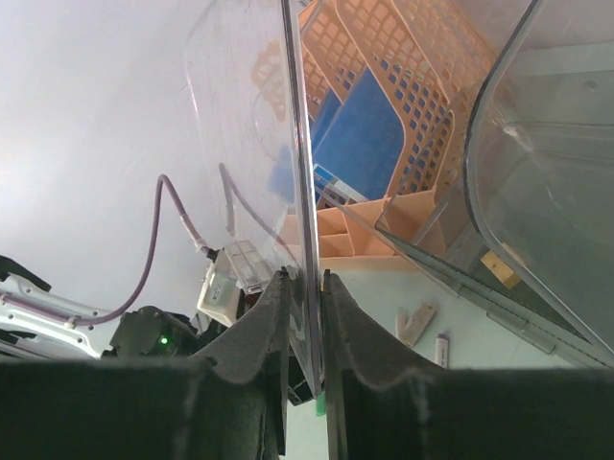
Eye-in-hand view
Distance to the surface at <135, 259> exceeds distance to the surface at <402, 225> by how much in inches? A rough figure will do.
17 inches.

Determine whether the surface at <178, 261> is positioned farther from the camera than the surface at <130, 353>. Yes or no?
Yes.

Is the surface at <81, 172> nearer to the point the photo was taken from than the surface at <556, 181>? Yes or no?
No.

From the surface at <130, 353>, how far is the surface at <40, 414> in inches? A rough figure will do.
16 inches.

